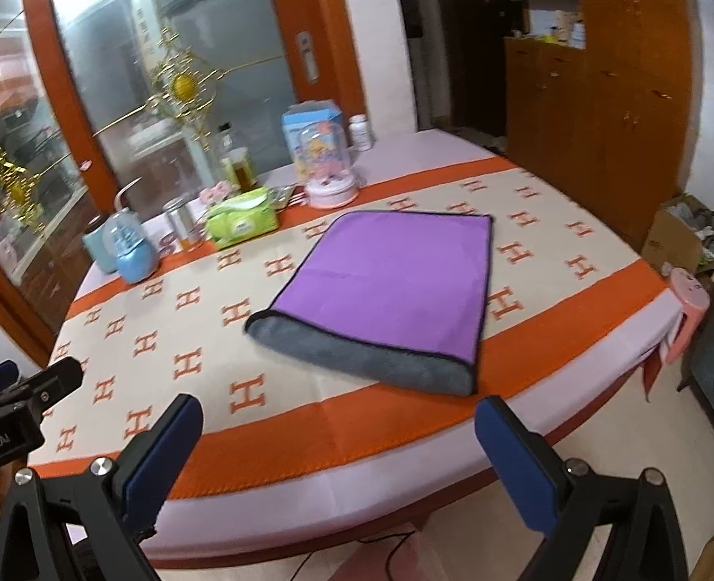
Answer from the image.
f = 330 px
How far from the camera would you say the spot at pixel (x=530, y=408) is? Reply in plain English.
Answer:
I'd estimate 0.299 m.
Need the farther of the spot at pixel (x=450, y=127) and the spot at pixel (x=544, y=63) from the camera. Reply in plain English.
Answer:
The spot at pixel (x=450, y=127), I'd say.
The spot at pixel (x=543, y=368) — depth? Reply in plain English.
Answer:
That's 0.328 m.
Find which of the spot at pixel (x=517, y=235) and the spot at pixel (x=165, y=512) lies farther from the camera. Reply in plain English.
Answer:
I think the spot at pixel (x=517, y=235).
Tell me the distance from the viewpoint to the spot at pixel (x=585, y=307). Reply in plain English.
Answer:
Approximately 0.377 m.
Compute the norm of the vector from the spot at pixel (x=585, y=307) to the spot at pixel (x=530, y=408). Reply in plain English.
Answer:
Roughly 0.187 m in a straight line.
